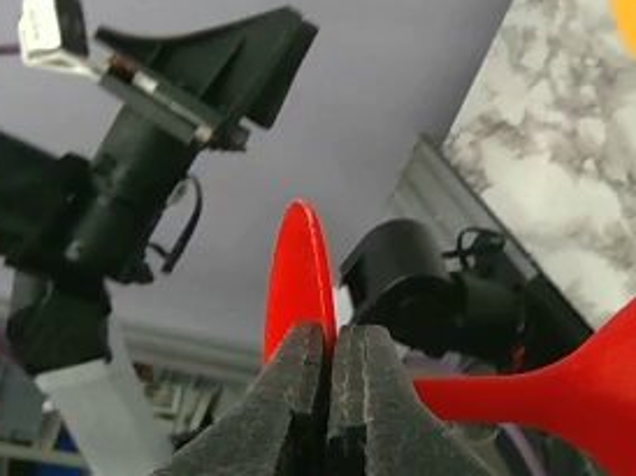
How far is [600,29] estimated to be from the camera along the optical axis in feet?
2.34

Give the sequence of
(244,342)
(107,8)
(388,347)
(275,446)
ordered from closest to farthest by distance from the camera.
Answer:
(275,446) → (388,347) → (107,8) → (244,342)

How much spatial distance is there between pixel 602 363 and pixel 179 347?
84.2 cm

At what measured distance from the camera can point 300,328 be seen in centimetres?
13.6

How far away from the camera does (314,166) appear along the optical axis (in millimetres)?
942

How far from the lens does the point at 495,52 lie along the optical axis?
33.77 inches

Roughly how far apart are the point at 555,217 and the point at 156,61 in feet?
1.10

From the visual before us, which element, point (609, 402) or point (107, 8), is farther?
point (107, 8)

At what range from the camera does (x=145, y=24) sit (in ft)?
2.73

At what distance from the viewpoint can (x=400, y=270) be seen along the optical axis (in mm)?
641

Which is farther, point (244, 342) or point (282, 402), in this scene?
point (244, 342)

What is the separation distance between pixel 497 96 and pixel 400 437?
774 mm

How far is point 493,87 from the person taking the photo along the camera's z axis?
0.85m

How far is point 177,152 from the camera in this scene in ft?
1.90

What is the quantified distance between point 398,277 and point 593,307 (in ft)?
0.47

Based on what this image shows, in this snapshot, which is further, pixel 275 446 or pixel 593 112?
pixel 593 112

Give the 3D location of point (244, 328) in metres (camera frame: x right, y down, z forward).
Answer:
(-0.079, 0.099, 1.017)

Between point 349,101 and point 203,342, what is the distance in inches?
11.90

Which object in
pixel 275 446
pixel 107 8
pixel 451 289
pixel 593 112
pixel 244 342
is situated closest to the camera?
pixel 275 446

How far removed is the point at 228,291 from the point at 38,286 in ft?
1.31

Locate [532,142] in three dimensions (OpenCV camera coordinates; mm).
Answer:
(183, -81, 764)

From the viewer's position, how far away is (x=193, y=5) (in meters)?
0.83

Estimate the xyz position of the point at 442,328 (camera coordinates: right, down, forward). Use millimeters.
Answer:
(91, 66, 664)
